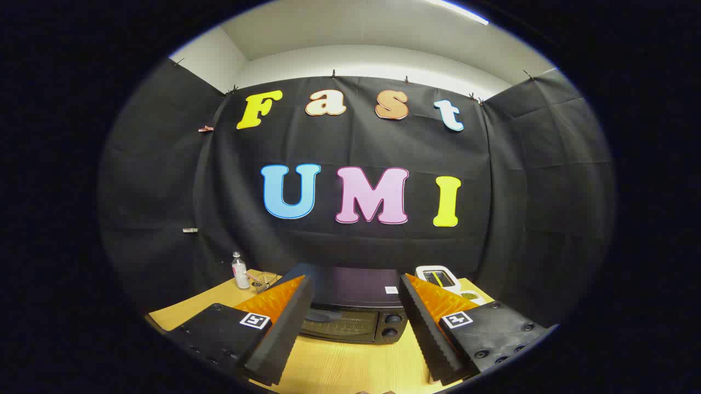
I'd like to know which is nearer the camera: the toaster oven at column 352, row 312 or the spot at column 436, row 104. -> toaster oven at column 352, row 312
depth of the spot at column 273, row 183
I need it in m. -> 0.855
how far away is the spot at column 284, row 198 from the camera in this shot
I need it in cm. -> 85.7
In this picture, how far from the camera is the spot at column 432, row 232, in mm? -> 864
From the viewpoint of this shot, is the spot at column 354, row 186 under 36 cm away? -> No.
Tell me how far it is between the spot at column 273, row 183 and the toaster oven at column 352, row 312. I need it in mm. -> 792
